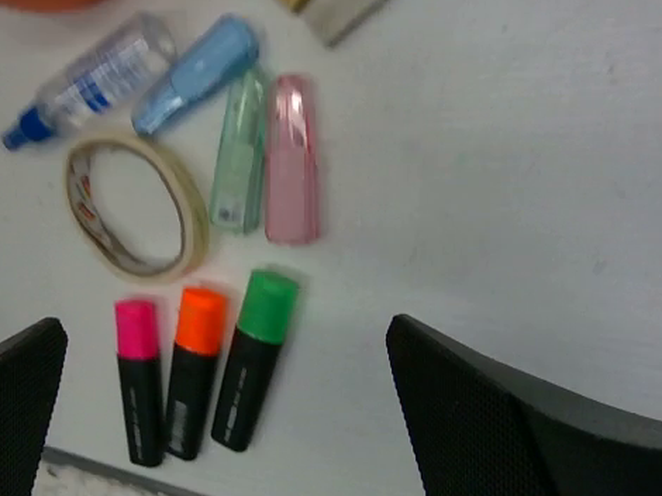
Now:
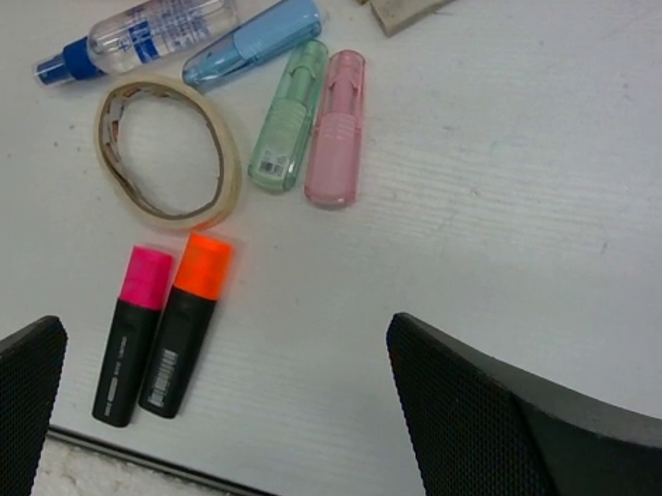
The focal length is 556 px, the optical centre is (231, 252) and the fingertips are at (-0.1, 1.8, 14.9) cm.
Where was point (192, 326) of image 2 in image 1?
[197, 382]
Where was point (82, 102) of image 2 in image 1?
[48, 163]
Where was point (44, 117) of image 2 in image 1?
[18, 183]
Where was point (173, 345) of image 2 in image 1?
[183, 398]
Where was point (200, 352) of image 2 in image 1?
[209, 404]
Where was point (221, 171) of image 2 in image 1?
[182, 224]
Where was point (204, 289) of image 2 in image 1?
[201, 345]
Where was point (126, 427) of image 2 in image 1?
[156, 467]
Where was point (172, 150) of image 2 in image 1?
[139, 200]
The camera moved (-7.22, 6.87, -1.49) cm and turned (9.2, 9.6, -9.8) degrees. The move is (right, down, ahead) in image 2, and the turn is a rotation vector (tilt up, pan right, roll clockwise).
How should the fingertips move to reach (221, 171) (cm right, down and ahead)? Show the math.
Same point in image 1: (182, 224)
Lens distortion: small
Corrected for the turn = (182, 224) rotated by (-9.2, -9.6, 9.8) degrees = (84, 297)
Disparity in x = 84 − 221 = -137 px
Pixels from centre = 84 − 231 = -147 px
Depth = (focal length × move right − pixels from centre × move ahead) ÷ disparity = (556 × (-7.22) − (-147) × (-1.49)) ÷ (-137) = (-4014.32 − 219.03) ÷ (-137) = -4233.35 ÷ (-137) = 30.9 cm
Right of the camera = (x − centre x) × depth ÷ focal length = (221 − 231) × 30.9 ÷ 556 = -0.6 cm
Down from the camera = (y − centre y) × depth ÷ focal length = (171 − 252) × 30.9 ÷ 556 = -4.5 cm
Offset = (right, down, depth) − fingertips = (-0.6, -4.5, 30.9) − (-0.1, 1.8, 14.9) = (-0.5, -6.3, 16.0) cm
Between the fingers? no
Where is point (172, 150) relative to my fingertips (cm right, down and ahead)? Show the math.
Same point in image 1: (139, 200)
Lens distortion: small
Corrected for the turn = (139, 200) rotated by (-9.2, -9.6, 9.8) degrees = (44, 265)
Disparity in x = 44 − 172 = -128 px
Pixels from centre = 44 − 231 = -187 px
Depth = (focal length × move right − pixels from centre × move ahead) ÷ disparity = (556 × (-7.22) − (-187) × (-1.49)) ÷ (-128) = (-4014.32 − 278.63) ÷ (-128) = -4292.95 ÷ (-128) = 33.5 cm
Right of the camera = (x − centre x) × depth ÷ focal length = (172 − 231) × 33.5 ÷ 556 = -3.6 cm
Down from the camera = (y − centre y) × depth ÷ focal length = (150 − 252) × 33.5 ÷ 556 = -6.1 cm
Offset = (right, down, depth) − fingertips = (-3.6, -6.1, 33.5) − (-0.1, 1.8, 14.9) = (-3.5, -7.9, 18.6) cm
Between the fingers? no
